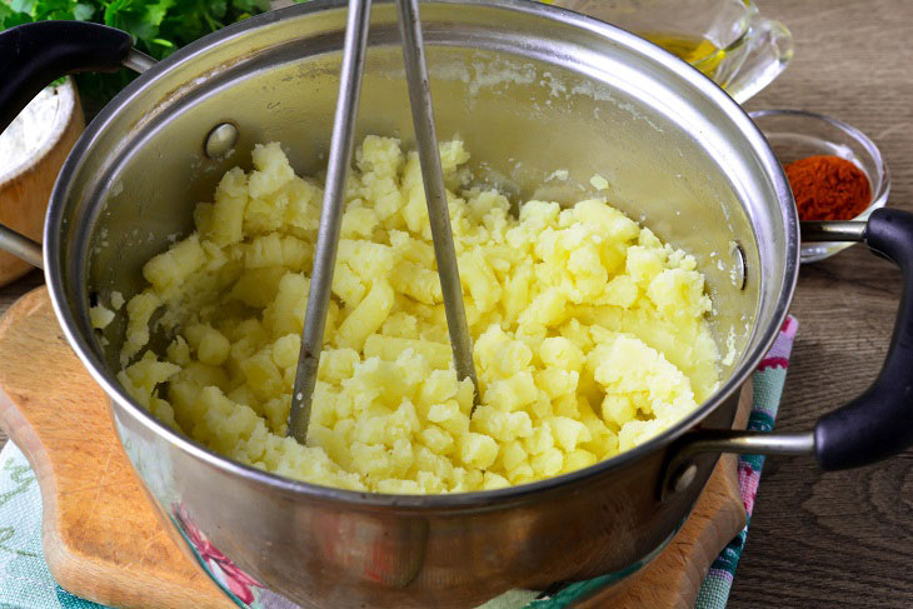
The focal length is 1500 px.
Based on the photo, the length of the mashed potato is estimated at 8 inches.
The range from the camera to the red paprika powder located at 828,188 is 22 inches.
distance from the mashed potato located at 388,337 to the glass bowl with paprika located at 826,169 is roughly 7 inches
